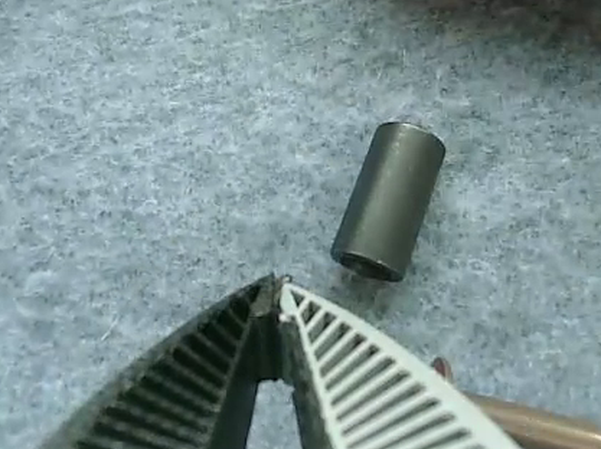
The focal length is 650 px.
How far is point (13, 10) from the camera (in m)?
0.177
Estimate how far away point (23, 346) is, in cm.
15.2
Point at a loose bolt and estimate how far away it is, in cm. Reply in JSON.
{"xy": [593, 445], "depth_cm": 13.7}
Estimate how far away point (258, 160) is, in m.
0.164
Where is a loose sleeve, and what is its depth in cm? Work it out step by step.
Location: (389, 202)
Endpoints: (364, 273), (413, 126)
Size in pixels = sqrt((413 - 364)^2 + (273 - 126)^2) = 155 px
Real size: about 3.6 cm
Distance from the camera = focal length * real size / size in pixels = 650 * 3.6 / 155 = 15.1 cm
